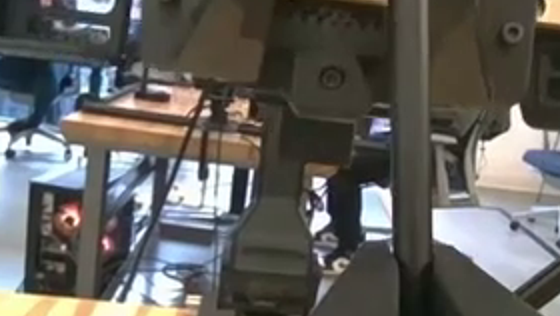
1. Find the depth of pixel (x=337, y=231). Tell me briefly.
From the lens, pixel (x=337, y=231) is about 2.98 metres away.
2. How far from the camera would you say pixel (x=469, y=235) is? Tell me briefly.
From where the picture was taken, pixel (x=469, y=235) is about 3.79 metres away.
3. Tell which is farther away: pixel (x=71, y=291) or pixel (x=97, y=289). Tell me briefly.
Measured from the camera, the farther of pixel (x=71, y=291) and pixel (x=97, y=289) is pixel (x=71, y=291).
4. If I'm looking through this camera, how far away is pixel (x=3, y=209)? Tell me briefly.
From the viewpoint of this photo, pixel (x=3, y=209) is 3.52 metres away.
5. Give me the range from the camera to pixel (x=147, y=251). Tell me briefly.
The z-distance from the camera to pixel (x=147, y=251) is 2.57 metres.
